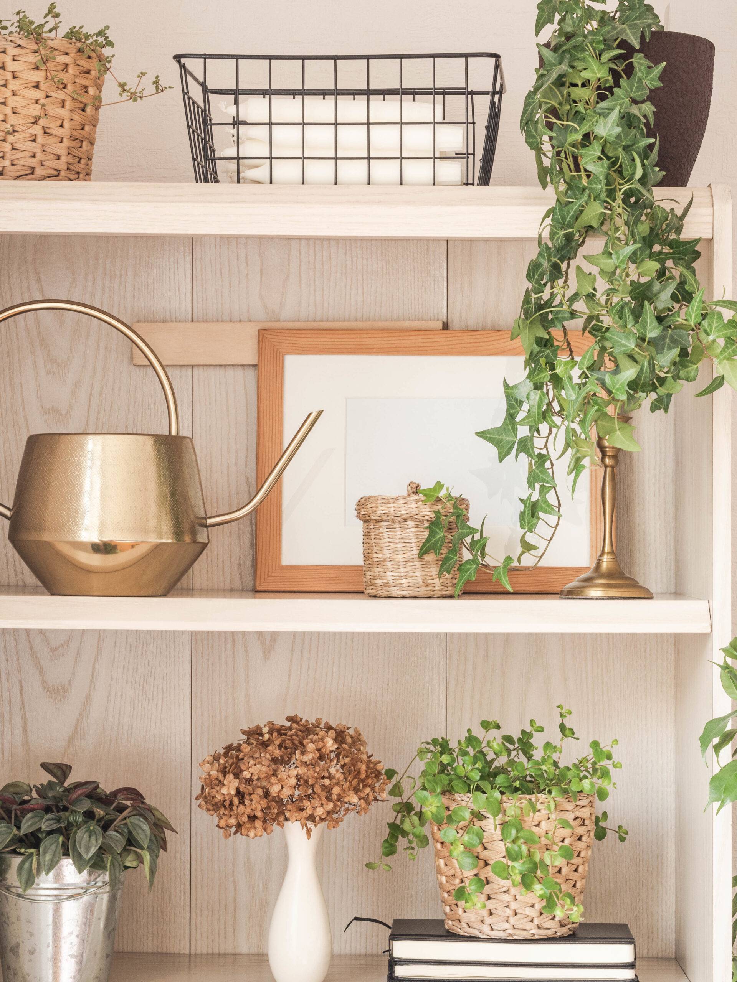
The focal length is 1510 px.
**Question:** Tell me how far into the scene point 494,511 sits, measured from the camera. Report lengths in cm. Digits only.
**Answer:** 145.0

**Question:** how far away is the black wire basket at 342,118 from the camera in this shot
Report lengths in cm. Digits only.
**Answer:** 132.0

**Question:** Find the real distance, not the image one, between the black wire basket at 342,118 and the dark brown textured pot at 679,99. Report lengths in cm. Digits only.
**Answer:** 29.0

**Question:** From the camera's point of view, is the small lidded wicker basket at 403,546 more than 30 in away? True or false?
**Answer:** true

